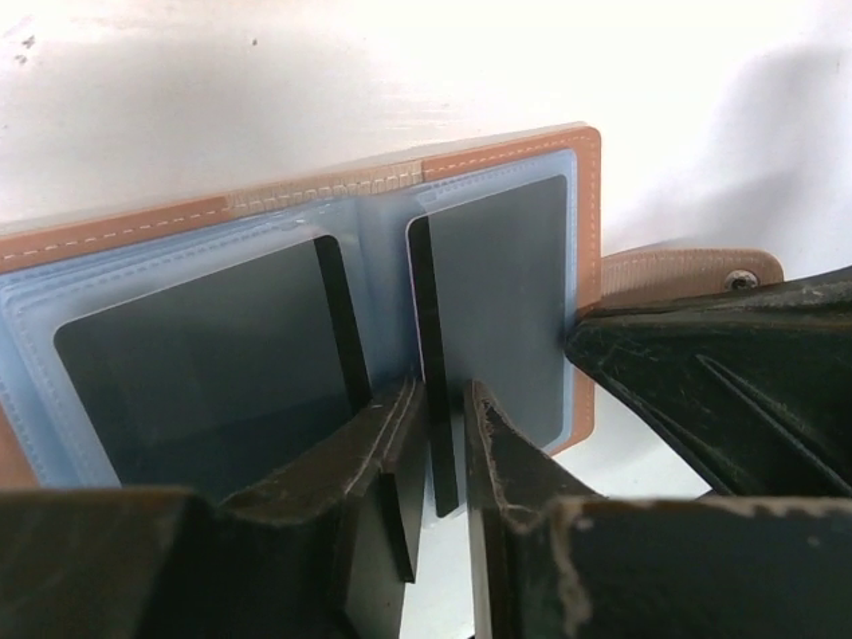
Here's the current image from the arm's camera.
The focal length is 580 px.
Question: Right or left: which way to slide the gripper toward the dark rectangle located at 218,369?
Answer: left

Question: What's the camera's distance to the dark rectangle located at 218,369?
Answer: 5 inches

